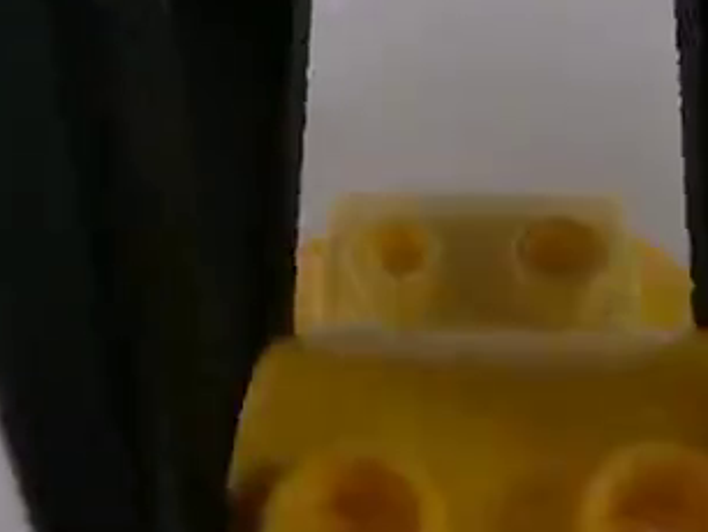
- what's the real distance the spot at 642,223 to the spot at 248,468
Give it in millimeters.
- approx. 105 millimeters
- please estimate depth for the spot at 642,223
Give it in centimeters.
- approx. 14.4 centimeters
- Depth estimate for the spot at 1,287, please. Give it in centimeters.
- approx. 4.6 centimeters
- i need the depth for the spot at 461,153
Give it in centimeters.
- approx. 15.8 centimeters
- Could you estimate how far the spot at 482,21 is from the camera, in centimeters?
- approx. 18.2 centimeters
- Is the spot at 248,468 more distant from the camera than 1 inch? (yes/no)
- yes
